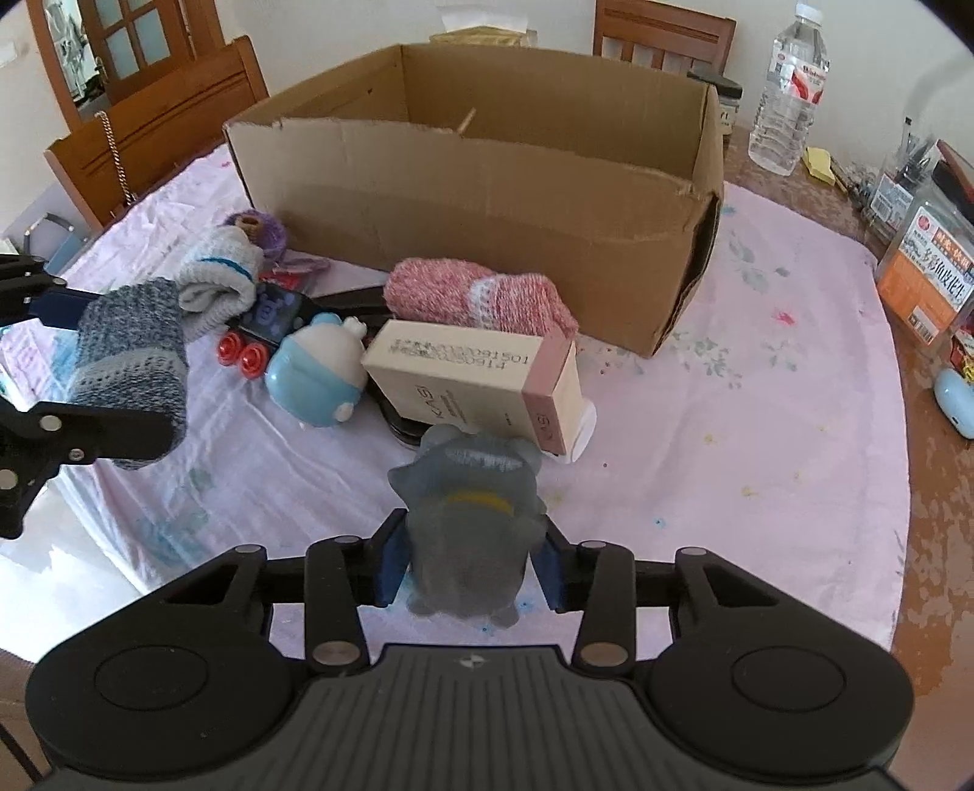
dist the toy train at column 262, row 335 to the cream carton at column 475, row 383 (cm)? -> I get 12.4 cm.
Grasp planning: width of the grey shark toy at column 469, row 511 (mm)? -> It's about 38 mm across.
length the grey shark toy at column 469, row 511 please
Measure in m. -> 0.054 m, roughly.
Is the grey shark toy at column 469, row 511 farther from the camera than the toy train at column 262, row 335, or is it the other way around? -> The toy train is the more distant one.
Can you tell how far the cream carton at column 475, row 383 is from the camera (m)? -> About 0.153 m.
